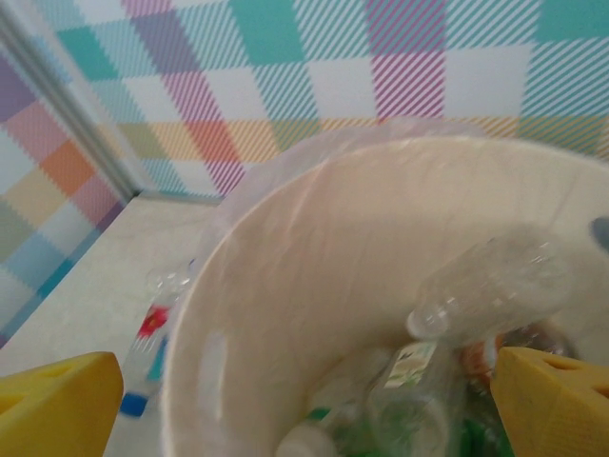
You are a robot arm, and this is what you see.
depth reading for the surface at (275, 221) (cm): 25.7
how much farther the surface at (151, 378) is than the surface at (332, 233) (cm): 18.8
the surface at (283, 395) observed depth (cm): 30.6
